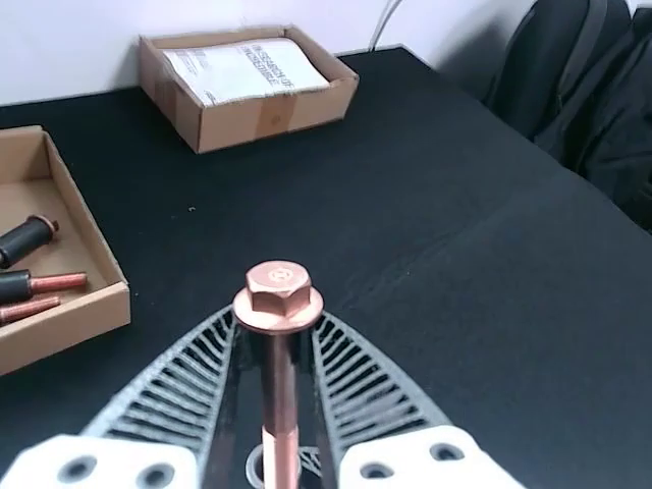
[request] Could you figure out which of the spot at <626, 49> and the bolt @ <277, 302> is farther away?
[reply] the spot at <626, 49>
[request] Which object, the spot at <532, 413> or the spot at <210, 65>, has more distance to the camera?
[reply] the spot at <210, 65>
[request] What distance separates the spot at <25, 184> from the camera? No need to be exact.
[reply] 31 cm
